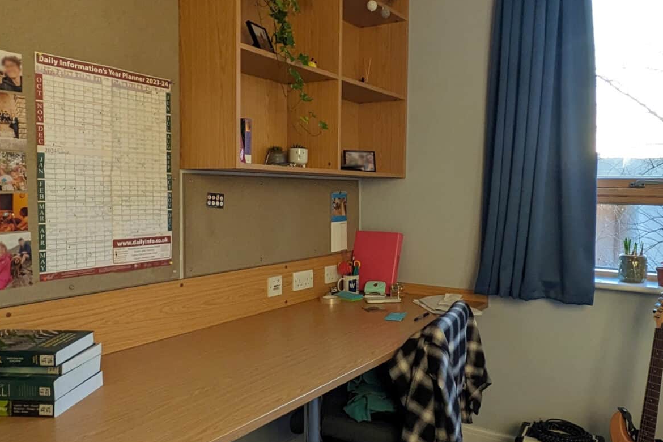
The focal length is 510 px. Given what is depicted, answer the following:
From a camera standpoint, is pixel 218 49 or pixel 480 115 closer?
pixel 218 49

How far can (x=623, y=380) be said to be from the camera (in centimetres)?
205

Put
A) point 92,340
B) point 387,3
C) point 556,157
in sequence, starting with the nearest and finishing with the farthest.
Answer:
point 92,340 < point 556,157 < point 387,3

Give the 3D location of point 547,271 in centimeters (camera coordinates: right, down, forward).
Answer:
(98, 23, 217)

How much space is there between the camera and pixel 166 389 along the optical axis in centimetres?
140

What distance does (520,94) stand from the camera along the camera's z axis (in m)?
2.19

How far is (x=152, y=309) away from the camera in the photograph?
6.02 ft

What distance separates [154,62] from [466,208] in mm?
1488

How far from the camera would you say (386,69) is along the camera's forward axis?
2.64m

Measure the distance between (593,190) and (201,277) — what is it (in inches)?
64.1

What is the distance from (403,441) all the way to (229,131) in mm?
1161

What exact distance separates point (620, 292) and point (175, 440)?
5.97 feet

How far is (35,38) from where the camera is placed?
1.57m

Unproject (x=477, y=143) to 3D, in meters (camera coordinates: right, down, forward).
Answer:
(0.73, -0.38, 2.42)

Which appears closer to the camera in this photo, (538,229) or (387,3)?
(538,229)

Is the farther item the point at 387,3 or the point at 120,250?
the point at 387,3

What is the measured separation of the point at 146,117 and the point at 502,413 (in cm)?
202

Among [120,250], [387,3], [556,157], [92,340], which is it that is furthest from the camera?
[387,3]

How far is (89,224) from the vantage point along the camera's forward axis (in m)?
1.70

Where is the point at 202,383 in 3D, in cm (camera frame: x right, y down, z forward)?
(-33, 43, 142)

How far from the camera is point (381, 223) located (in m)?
2.81

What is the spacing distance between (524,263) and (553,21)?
1.08 m

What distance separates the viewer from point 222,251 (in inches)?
82.3
